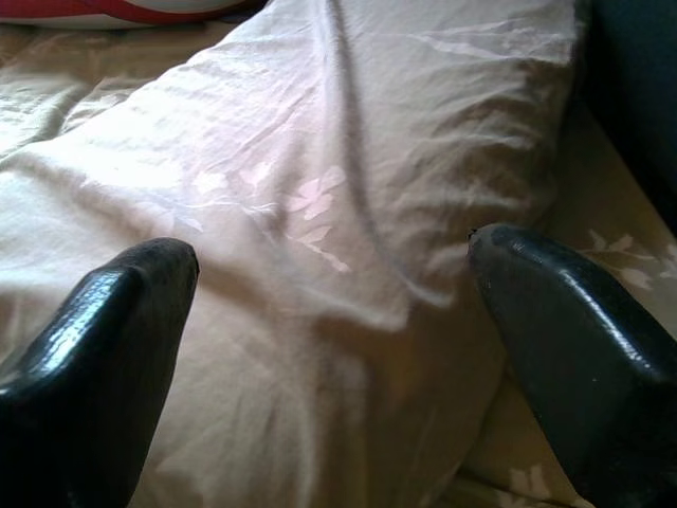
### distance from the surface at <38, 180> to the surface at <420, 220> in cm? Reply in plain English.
As the crow flies, the surface at <38, 180> to the surface at <420, 220> is 23.8 centimetres.

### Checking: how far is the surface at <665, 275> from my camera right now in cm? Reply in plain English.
The surface at <665, 275> sits 32.0 centimetres from the camera.

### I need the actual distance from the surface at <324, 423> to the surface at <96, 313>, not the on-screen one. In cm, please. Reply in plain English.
Straight-line distance, the surface at <324, 423> to the surface at <96, 313>: 10.9 centimetres.

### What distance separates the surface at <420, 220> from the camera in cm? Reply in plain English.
The distance between the camera and the surface at <420, 220> comes out to 21.0 centimetres.

